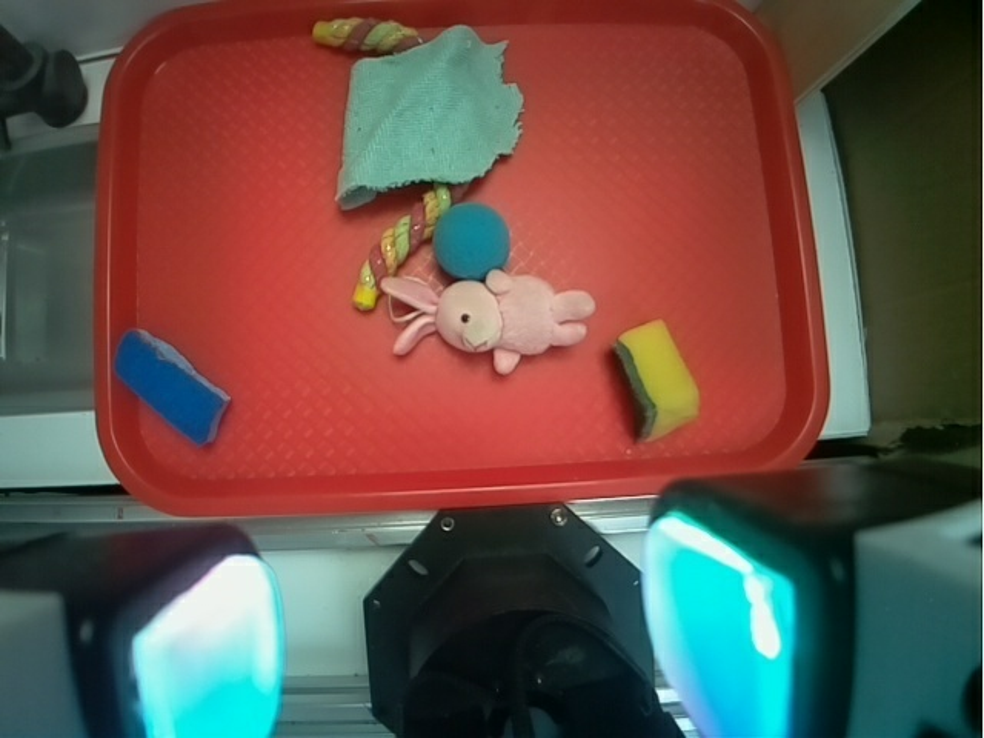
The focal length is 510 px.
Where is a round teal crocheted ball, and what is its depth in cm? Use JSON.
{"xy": [472, 240], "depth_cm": 27.8}
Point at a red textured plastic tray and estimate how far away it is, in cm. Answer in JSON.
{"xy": [646, 185], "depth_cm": 29.9}
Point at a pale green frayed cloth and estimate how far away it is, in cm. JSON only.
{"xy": [423, 116], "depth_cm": 27.4}
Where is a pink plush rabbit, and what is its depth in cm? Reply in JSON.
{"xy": [500, 319], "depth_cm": 27.7}
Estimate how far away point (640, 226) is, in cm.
29.8
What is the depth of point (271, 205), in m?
0.291
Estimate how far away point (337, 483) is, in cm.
27.9
